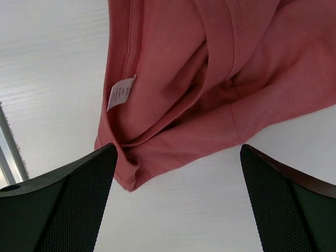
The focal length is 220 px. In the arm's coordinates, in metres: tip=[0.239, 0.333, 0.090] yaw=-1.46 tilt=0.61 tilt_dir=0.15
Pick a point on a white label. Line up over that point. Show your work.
White label: at (121, 93)
Going straight down, the gripper lands at: (179, 126)
Offset right in the image ≈ -0.050 m
Offset up in the image ≈ 0.030 m
Image right, in the arm's axes = (cos(yaw), sin(yaw)) = (cos(-1.46), sin(-1.46)) = (0.111, -0.994)
Image up, in the arm's axes = (-sin(yaw), cos(yaw)) = (0.994, 0.111)
Move = offset right × image right + offset up × image up = -0.050 × (0.111, -0.994) + 0.030 × (0.994, 0.111) = (0.024, 0.053) m
New position = tip + move = (0.239, 0.333) + (0.024, 0.053) = (0.263, 0.386) m
Distance to move = √(0.024² + 0.053²) = 0.058 m
Already lined up (within 0.02 m)? 0.058 ≥ 0.02, so no
